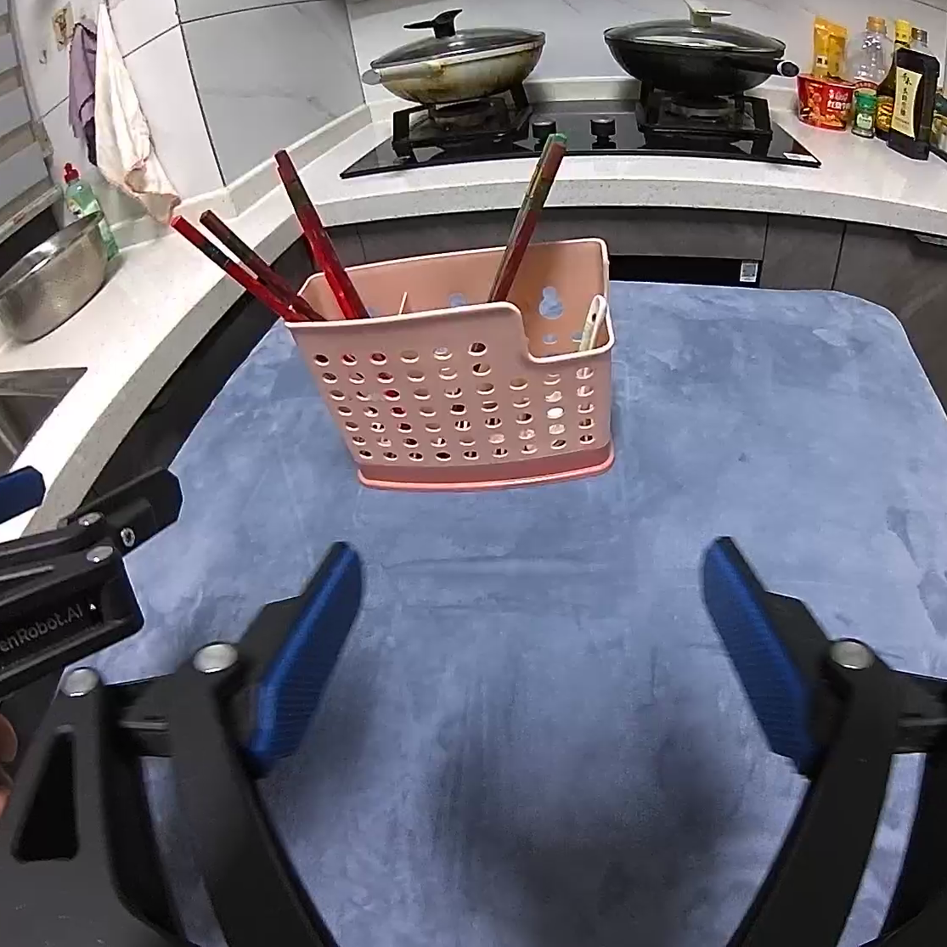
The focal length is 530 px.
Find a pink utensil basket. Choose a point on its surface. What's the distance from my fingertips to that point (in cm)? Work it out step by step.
Where the fingertips would meet: pixel (537, 559), depth ≈ 12.9 cm
Pink utensil basket: pixel (451, 392), depth ≈ 30.7 cm
Forward = object depth - fingertip depth = 30.7 - 12.9 = 17.8 cm
Right of the fingertips ≈ -4.9 cm
Down from the fingertips ≈ -4.9 cm
Distance = sqrt(forward^2 + right^2 + down^2) = sqrt(17.8^2 + (-4.9)^2 + (-4.9)^2) = 19.1 cm
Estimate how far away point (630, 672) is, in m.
0.261
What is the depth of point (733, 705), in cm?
23.8
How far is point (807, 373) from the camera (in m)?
0.411
